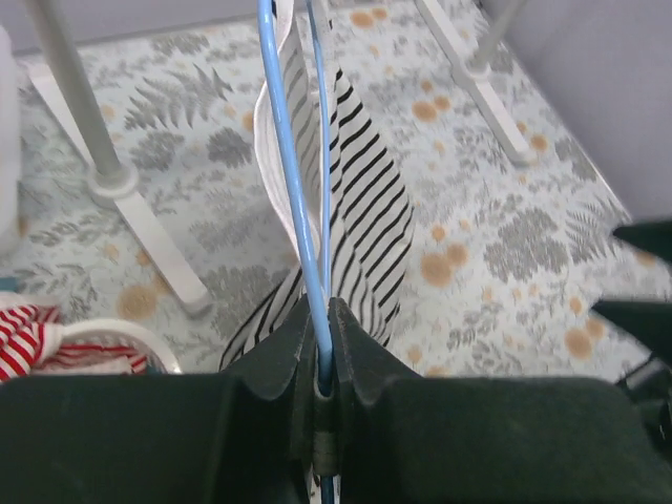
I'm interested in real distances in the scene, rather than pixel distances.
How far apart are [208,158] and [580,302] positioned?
550mm

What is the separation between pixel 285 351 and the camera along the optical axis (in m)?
0.093

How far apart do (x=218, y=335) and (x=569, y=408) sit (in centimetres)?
45.2

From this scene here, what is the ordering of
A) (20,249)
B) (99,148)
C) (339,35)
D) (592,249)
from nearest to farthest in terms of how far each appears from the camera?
(99,148)
(20,249)
(592,249)
(339,35)

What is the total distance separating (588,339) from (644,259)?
19.0 cm

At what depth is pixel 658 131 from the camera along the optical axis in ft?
2.067

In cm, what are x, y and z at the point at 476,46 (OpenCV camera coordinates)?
(26.7, -37.6, 73.3)

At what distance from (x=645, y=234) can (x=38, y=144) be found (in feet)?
2.009

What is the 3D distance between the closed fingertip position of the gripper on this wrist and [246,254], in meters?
0.361

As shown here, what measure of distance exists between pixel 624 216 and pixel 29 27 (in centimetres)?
90.9

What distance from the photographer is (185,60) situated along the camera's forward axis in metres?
0.583

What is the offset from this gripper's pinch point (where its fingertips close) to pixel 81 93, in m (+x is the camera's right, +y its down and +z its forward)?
(-0.207, -0.155, 0.195)

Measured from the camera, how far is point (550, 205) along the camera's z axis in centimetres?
63.3

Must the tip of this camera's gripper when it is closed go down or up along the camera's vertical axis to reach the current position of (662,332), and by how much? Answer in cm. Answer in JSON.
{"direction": "down", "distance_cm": 2.4}

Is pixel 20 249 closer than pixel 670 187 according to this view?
Yes

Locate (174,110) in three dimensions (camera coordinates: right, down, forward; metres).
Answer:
(-0.205, -0.194, 0.549)

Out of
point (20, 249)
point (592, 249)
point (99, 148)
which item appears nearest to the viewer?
point (99, 148)

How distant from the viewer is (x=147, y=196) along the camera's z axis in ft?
1.626

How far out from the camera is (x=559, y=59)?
728mm

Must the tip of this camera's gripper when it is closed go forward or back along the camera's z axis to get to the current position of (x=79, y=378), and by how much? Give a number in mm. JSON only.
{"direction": "back", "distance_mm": 115}

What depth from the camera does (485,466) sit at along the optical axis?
0.030 metres

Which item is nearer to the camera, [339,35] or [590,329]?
[590,329]

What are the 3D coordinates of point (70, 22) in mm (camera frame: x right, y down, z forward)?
(-346, -314, 547)

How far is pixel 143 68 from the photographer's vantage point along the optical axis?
1.845 feet

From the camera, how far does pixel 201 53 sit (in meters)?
0.594

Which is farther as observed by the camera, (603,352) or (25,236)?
(603,352)

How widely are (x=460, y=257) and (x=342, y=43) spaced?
393mm
